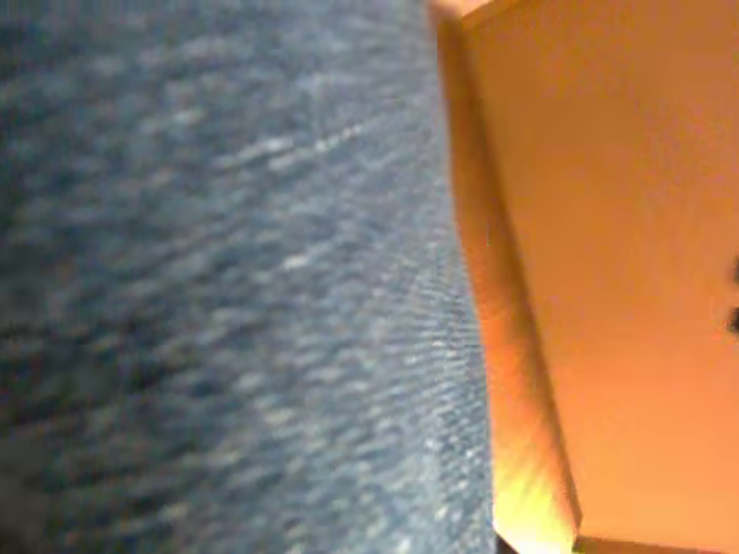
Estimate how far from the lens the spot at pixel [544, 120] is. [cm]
72.2 centimetres
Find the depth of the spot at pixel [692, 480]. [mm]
675 millimetres
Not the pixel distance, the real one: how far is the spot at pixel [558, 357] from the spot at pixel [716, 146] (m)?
0.334 metres
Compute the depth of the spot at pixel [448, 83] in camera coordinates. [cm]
69.0 centimetres
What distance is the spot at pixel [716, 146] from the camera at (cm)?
62.1 centimetres
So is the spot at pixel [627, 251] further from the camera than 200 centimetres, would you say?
no
